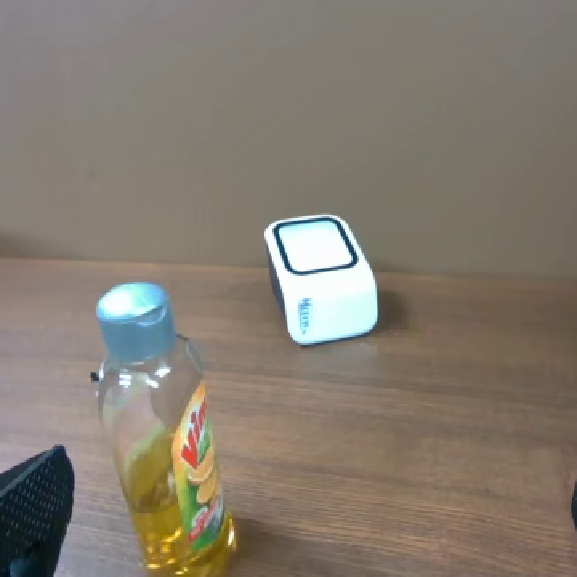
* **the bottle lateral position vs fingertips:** left by 75 mm
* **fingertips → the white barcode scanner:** 390 mm
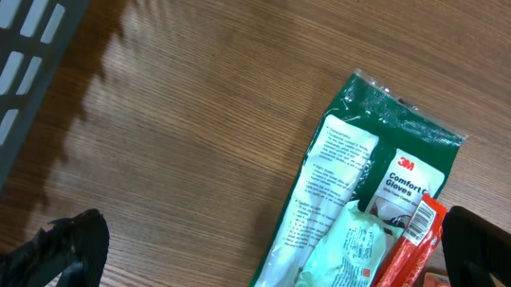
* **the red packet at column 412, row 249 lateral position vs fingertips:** right by 102 mm
